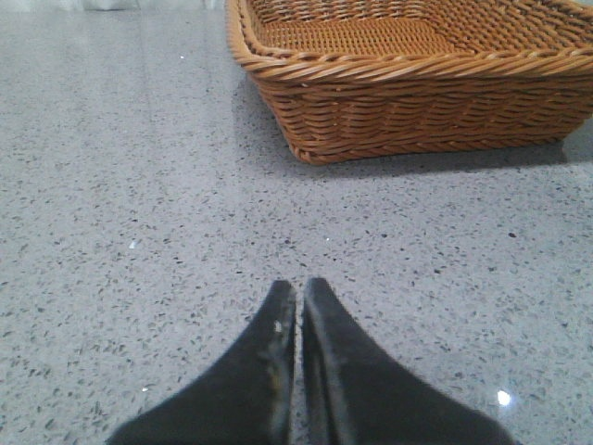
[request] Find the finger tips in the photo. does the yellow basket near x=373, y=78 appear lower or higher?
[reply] higher
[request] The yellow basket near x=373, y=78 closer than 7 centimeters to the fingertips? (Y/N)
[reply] N
